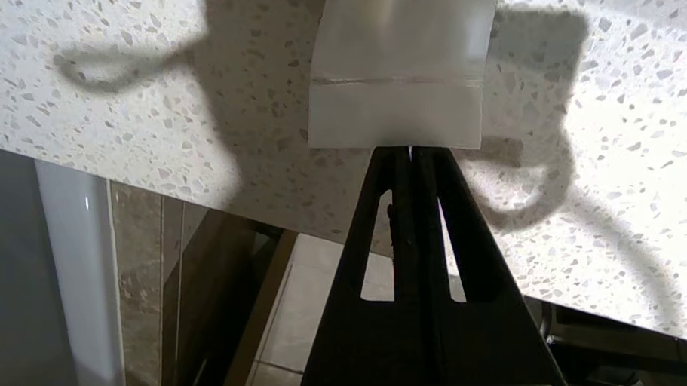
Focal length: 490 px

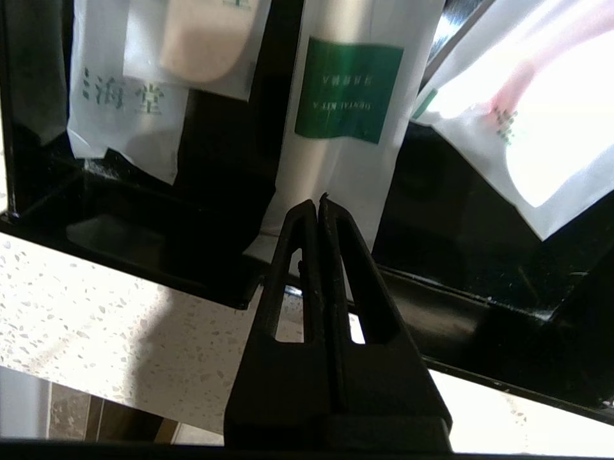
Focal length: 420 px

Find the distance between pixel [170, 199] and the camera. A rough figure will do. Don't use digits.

six inches

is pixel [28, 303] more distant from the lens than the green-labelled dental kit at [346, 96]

yes

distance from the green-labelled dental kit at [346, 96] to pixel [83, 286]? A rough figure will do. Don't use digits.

six inches

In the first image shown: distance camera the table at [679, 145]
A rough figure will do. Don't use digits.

six inches

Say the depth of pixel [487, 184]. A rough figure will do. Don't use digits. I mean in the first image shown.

seven inches

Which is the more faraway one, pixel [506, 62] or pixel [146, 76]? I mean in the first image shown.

pixel [146, 76]

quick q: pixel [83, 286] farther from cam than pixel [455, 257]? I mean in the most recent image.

yes

